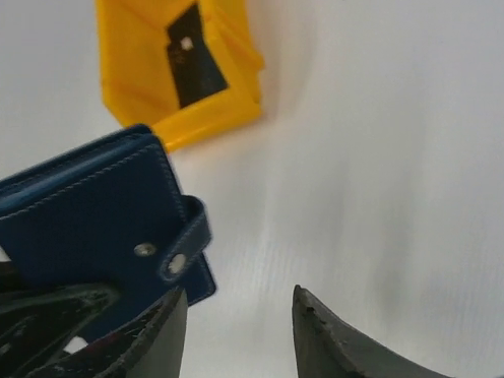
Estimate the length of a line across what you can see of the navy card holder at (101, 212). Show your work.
True size ≈ 8.1 cm
Opposite edges: (21, 274), (198, 199)
Apparent size = √((198 - 21)² + (274 - 199)²) = 192 px
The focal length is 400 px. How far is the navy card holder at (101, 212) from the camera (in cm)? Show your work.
Depth = focal length × true size / apparent size = 400 × 8.1 / 192 = 16.9 cm
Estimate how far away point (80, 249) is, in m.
0.165
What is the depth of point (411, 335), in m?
0.268
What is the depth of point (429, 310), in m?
0.263
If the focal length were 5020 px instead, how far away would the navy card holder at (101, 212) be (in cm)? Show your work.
Depth = focal length × true size / apparent size = 5020 × 8.1 / 192 = 211.8 cm
